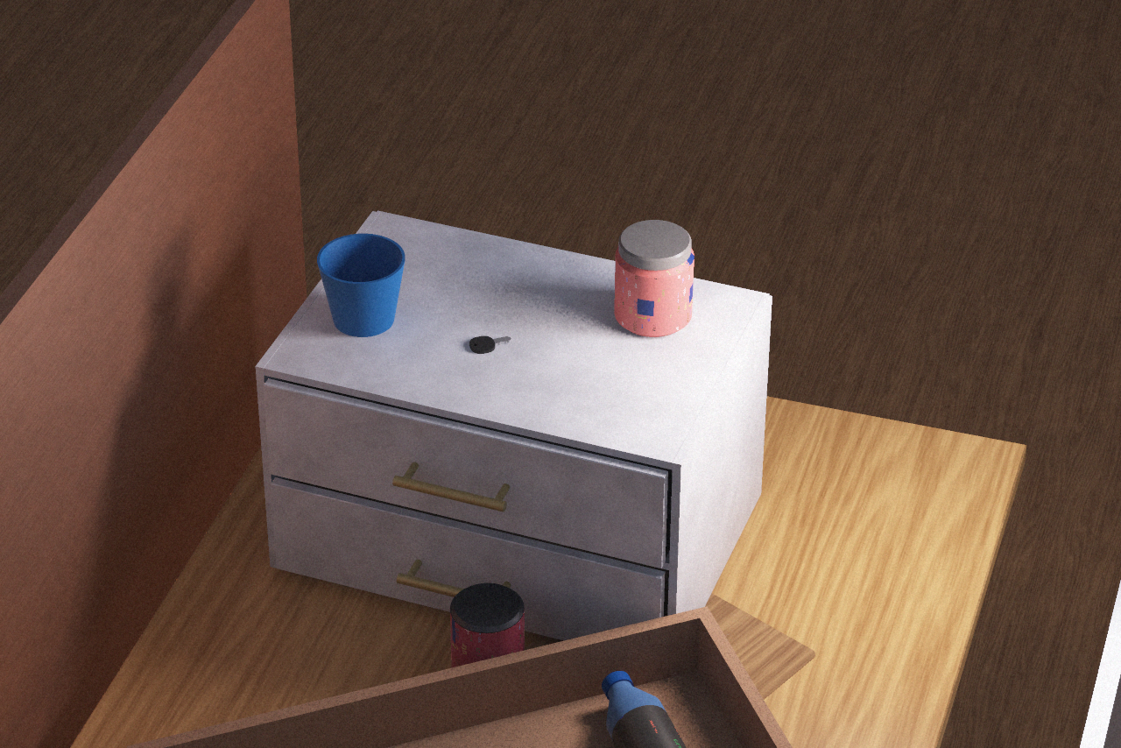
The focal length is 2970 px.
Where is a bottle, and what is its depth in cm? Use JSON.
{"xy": [637, 716], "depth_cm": 289.8}
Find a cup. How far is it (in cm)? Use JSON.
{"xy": [362, 282], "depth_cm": 299.4}
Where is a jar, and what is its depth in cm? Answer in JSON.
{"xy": [653, 278], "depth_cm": 299.9}
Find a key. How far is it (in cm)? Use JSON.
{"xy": [486, 343], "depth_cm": 303.4}
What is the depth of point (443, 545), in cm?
304.3
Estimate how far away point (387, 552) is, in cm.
307.7
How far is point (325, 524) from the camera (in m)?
3.086
